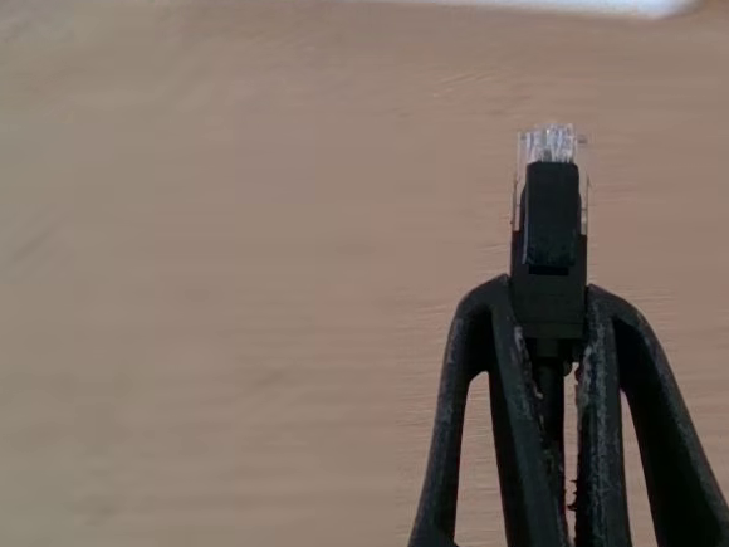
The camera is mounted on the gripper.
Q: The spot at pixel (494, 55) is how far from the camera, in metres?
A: 0.270 metres
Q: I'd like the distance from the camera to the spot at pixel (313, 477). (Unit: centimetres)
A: 23.6 centimetres
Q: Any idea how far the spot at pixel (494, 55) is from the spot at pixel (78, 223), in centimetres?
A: 13.9 centimetres
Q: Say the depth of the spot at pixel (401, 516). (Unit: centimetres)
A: 23.2 centimetres
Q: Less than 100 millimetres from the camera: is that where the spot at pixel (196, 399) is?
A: No
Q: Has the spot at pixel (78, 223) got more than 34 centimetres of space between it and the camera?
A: No
